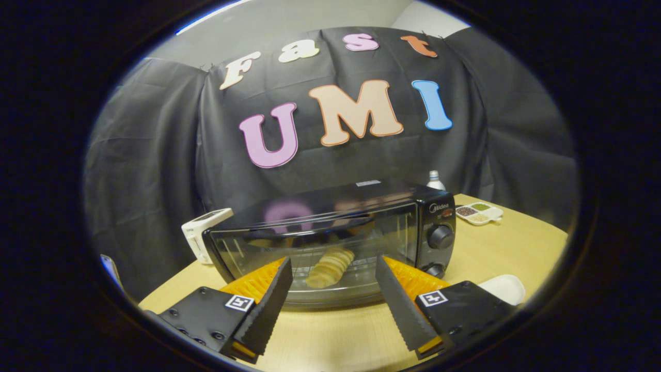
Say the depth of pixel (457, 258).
Pixel (457, 258) sits 283 millimetres from the camera.
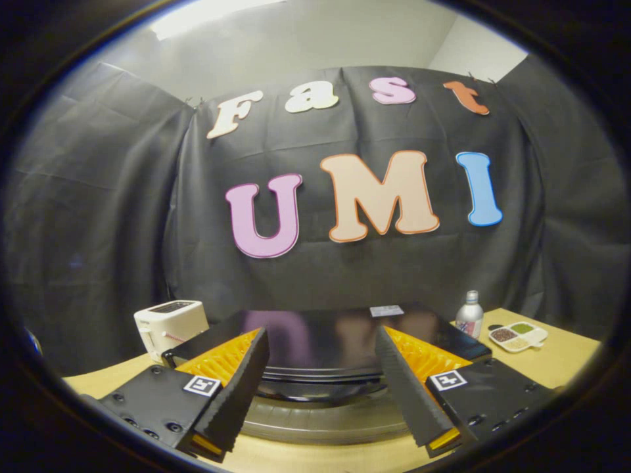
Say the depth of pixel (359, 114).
Pixel (359, 114) sits 677 millimetres from the camera.
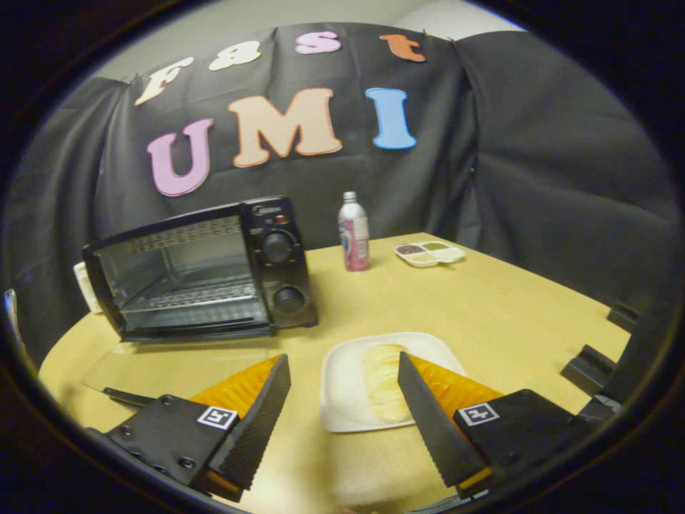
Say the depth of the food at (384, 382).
The food at (384, 382) sits 187 millimetres from the camera.
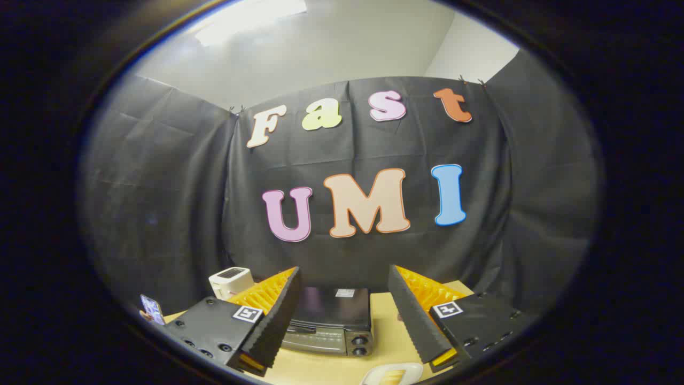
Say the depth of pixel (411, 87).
Pixel (411, 87) sits 739 millimetres from the camera.
